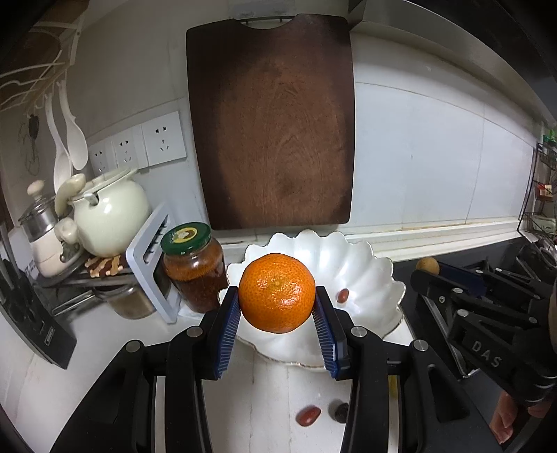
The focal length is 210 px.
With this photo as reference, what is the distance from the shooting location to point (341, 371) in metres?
0.060

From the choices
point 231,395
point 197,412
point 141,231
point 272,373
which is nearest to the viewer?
point 197,412

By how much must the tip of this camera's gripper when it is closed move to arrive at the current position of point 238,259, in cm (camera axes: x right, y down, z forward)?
(-8.0, 1.7, 33.4)

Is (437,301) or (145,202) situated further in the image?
(145,202)

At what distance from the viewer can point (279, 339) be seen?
0.293 m

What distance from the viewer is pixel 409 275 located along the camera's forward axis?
374 mm

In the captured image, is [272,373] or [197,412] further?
[272,373]

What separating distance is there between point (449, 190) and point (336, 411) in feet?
1.701

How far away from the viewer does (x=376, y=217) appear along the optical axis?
0.430 m

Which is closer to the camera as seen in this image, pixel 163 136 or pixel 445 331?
pixel 445 331

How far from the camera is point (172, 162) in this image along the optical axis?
1.173 ft

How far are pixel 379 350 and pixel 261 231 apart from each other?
0.395 metres

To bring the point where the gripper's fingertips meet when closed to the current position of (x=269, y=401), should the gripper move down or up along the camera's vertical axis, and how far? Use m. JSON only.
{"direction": "down", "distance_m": 0.182}

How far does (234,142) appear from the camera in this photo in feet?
1.044

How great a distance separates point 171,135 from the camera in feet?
1.063

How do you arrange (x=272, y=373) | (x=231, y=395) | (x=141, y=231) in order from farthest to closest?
1. (x=141, y=231)
2. (x=272, y=373)
3. (x=231, y=395)

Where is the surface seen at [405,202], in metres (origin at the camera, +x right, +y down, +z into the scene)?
(0.288, -0.075, 0.408)

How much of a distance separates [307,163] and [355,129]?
0.376ft

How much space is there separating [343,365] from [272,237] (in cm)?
36.1

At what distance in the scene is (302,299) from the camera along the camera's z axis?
0.101 m

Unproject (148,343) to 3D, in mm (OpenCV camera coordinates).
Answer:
(-225, 190, 296)

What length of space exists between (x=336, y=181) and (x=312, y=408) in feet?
1.144

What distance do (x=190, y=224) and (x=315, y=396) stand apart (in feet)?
1.049

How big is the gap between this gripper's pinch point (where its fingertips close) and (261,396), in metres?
0.203

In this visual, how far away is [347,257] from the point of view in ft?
1.312

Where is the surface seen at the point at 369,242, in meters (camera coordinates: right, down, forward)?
(0.211, 0.013, 0.446)

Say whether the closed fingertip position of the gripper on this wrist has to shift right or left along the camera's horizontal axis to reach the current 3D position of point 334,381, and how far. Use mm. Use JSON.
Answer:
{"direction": "right", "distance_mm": 80}
